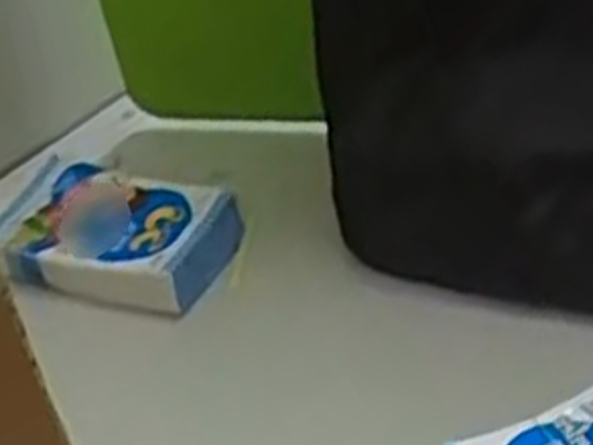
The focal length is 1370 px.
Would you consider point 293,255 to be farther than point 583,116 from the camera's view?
Yes

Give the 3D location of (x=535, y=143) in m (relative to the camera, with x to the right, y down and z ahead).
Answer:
(0.104, -0.035, 0.591)

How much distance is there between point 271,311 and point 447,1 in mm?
164

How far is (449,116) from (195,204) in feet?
0.46

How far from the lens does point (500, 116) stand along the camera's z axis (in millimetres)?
598

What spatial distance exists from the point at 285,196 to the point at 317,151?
0.101ft

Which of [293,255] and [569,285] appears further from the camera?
[293,255]

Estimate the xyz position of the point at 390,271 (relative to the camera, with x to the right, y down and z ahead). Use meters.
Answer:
(0.044, 0.023, 0.638)

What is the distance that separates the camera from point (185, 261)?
0.66 m

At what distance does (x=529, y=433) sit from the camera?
496 mm

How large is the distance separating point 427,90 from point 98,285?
7.14 inches

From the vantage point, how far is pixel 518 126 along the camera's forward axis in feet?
1.95

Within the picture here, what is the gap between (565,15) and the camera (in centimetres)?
57.2

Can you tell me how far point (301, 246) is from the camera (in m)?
0.66

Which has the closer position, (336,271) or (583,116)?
(583,116)

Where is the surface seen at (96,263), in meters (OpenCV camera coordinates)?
(-0.093, 0.019, 0.651)

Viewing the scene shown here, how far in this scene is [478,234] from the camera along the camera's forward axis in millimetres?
613

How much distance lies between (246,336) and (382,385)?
2.85 inches

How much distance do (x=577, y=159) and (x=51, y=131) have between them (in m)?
0.30

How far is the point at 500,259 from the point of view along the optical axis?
1.994 feet

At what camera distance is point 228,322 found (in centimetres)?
64.4
